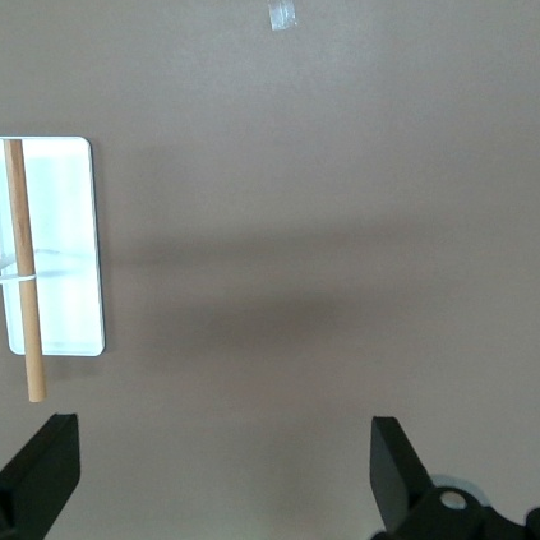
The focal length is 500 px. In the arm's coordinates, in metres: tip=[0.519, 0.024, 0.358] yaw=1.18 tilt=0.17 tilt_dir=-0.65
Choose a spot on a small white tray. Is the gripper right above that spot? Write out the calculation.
Small white tray: pixel (56, 162)
Going straight down, the gripper lands at: (262, 213)
Gap right in the picture ≈ -0.211 m
Gap up in the picture ≈ 0.055 m
Picture right, in the arm's axes = (cos(yaw), sin(yaw)) = (cos(1.18), sin(1.18)) = (0.381, 0.925)
Picture up, in the arm's axes = (-sin(yaw), cos(yaw)) = (-0.925, 0.381)
Move = gap right * picture right + gap up * picture up = -0.211 * (0.381, 0.925) + 0.055 * (-0.925, 0.381) = (-0.131, -0.174) m
New position = tip + move = (0.519, 0.024) + (-0.131, -0.174) = (0.388, -0.150) m
Length of the move = sqrt((-0.131)^2 + (-0.174)^2) = 0.218 m
Lined up (within 0.02 m)? 0.218 >= 0.02, so no
